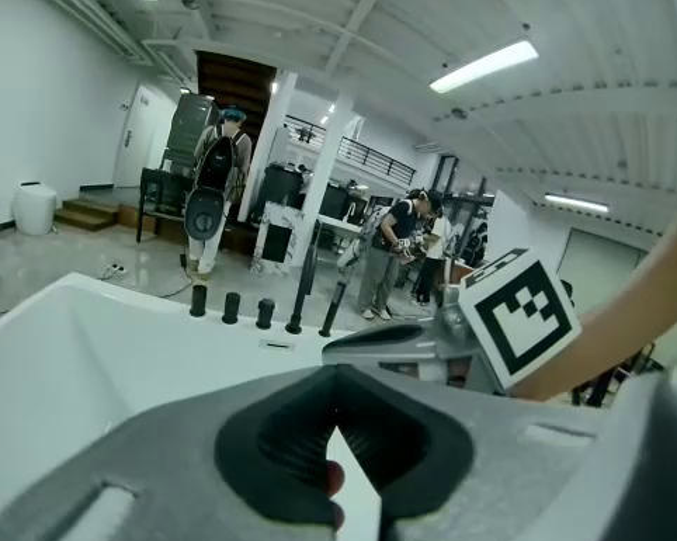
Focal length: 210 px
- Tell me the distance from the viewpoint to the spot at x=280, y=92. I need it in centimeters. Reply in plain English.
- The spot at x=280, y=92 is at a depth of 246.0cm.
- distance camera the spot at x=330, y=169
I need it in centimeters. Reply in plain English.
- The spot at x=330, y=169 is at a depth of 275.7cm.
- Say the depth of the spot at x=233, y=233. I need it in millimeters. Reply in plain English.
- The range from the camera to the spot at x=233, y=233 is 2711mm.
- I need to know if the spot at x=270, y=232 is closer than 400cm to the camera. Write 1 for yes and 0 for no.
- 1
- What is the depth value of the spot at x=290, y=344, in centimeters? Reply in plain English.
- The distance between the lens and the spot at x=290, y=344 is 65.3cm.
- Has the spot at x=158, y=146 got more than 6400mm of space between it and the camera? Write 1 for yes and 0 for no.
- 0
